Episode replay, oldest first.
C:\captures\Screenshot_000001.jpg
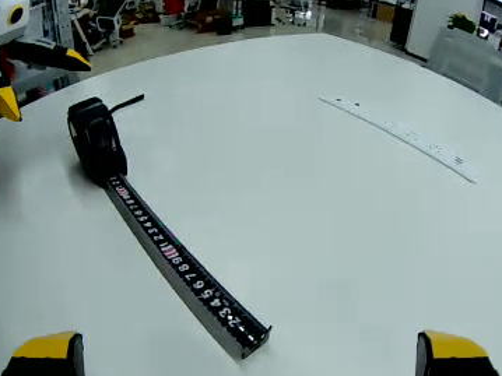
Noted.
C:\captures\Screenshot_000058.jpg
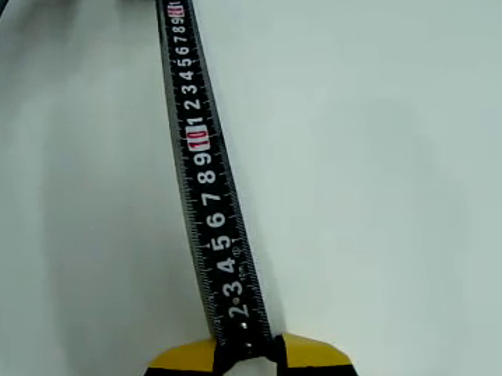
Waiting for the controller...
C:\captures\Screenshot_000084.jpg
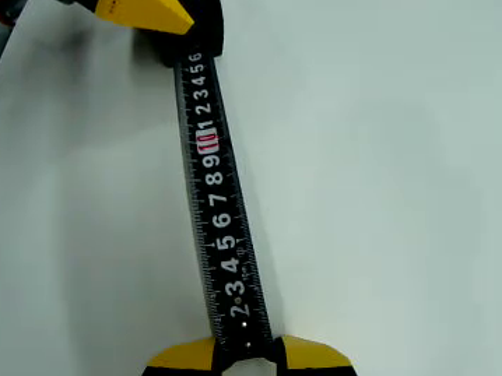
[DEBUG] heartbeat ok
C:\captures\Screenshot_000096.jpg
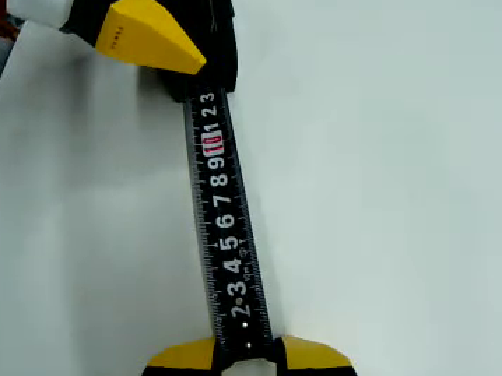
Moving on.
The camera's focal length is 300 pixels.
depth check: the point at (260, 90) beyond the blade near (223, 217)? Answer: Yes
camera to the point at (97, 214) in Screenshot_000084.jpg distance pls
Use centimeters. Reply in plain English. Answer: The point at (97, 214) in Screenshot_000084.jpg appears at a camera distance of 14.5cm.
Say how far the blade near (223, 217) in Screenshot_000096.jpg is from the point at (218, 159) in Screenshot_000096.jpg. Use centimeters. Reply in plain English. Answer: The blade near (223, 217) in Screenshot_000096.jpg and the point at (218, 159) in Screenshot_000096.jpg are 2.7cm apart.
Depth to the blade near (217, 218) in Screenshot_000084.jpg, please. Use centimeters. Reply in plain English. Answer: The distance between the lens and the blade near (217, 218) in Screenshot_000084.jpg is 11.9cm.
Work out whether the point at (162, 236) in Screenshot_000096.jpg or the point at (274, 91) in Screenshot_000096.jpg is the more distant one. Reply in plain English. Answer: Comparing how far the point at (162, 236) in Screenshot_000096.jpg and the point at (274, 91) in Screenshot_000096.jpg are from the camera, the farther is the point at (274, 91) in Screenshot_000096.jpg.
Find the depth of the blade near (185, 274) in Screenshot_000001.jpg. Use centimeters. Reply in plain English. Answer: The distance between the lens and the blade near (185, 274) in Screenshot_000001.jpg is 21.0cm.
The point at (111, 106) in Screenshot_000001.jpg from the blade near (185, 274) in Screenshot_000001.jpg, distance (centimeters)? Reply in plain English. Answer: A straight line from the point at (111, 106) in Screenshot_000001.jpg to the blade near (185, 274) in Screenshot_000001.jpg would be 38.4cm long.
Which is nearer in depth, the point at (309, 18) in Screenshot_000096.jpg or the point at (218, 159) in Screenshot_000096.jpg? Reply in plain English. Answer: Of the point at (309, 18) in Screenshot_000096.jpg and the point at (218, 159) in Screenshot_000096.jpg, nearest the camera position is the point at (218, 159) in Screenshot_000096.jpg.
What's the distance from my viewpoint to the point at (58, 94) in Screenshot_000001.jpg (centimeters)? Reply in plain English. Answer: The picture puts the point at (58, 94) in Screenshot_000001.jpg at a depth of 53.6cm.
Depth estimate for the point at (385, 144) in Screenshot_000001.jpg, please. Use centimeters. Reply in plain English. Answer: Along the camera's viewing axis, the point at (385, 144) in Screenshot_000001.jpg is 39.2cm out.
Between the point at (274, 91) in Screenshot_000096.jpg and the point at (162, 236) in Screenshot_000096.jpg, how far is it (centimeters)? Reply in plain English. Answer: The Euclidean distance from the point at (162, 236) in Screenshot_000096.jpg to the point at (274, 91) in Screenshot_000096.jpg measures 10.1cm.
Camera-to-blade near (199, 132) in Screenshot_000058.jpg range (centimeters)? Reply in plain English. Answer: The estimated depth of the blade near (199, 132) in Screenshot_000058.jpg from the camera is 12.9cm.
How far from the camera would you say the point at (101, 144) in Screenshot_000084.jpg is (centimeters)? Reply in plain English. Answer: Looking through the camera, the point at (101, 144) in Screenshot_000084.jpg is about 15.8cm away.
